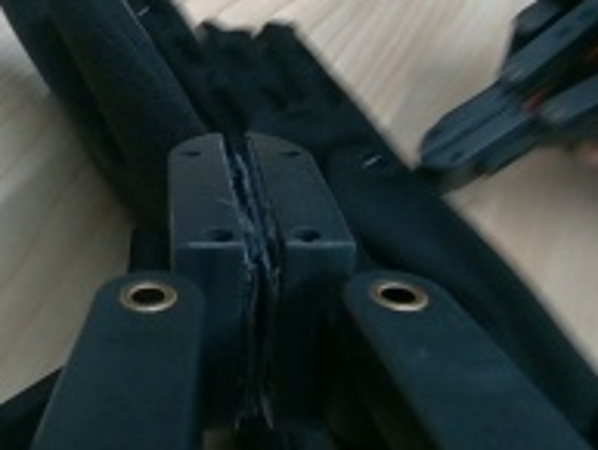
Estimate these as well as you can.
[INFO] camera range to the spot at (596, 122): 9.9 inches
[INFO] the spot at (503, 100) distance to camera: 10.3 inches
[INFO] Distance (the dark fabric @ (106, 66), the spot at (221, 97)): 2.4 inches
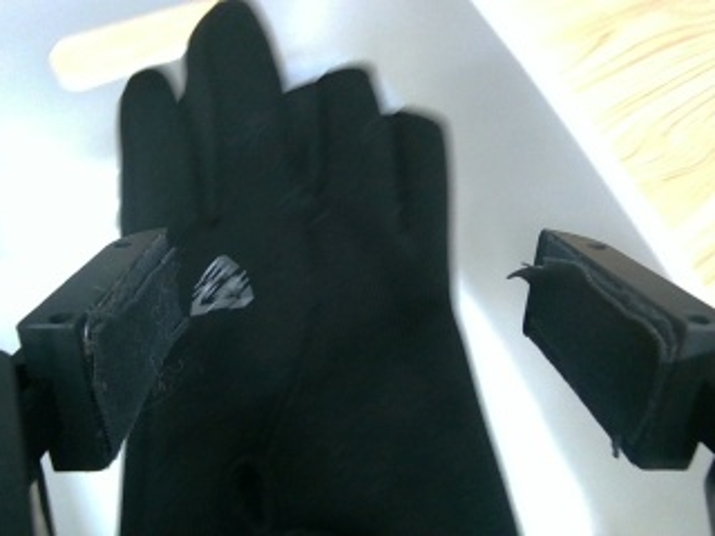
[INFO] camera range to the black glove @ (318, 336): 8.5 inches
[INFO] the spot at (494, 155) distance to camera: 10.3 inches
[INFO] Distance (the black glove @ (318, 336), the spot at (211, 342)): 1.8 inches
